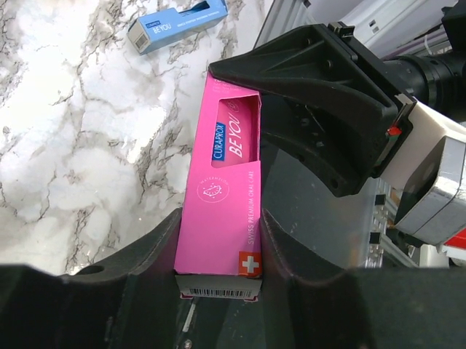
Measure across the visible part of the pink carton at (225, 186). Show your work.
Physical span ≈ 3.6 cm
Endpoints: (187, 185), (260, 188)
Span in the image = sqrt((260 - 187)^2 + (188 - 185)^2) = 73 px
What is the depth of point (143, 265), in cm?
7.7
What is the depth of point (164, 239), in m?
0.099
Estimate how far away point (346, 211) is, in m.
0.672
